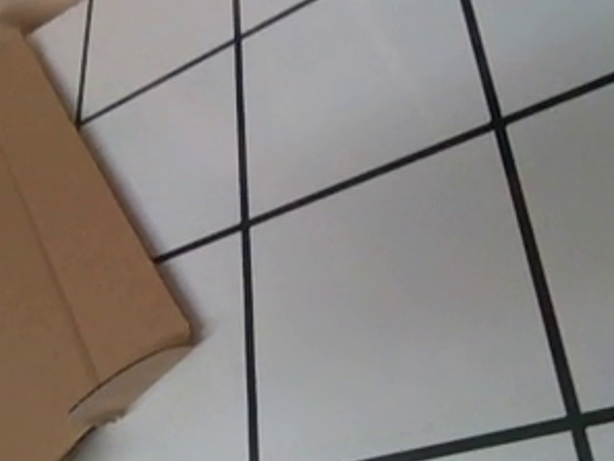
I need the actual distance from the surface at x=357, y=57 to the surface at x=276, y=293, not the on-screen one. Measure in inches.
3.9
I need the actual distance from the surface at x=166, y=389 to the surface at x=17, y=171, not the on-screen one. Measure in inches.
7.1
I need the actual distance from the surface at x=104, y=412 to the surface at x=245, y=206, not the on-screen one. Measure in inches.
3.8
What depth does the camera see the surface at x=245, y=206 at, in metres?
0.320
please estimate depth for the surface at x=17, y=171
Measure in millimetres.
419
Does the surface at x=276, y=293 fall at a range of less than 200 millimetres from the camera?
No
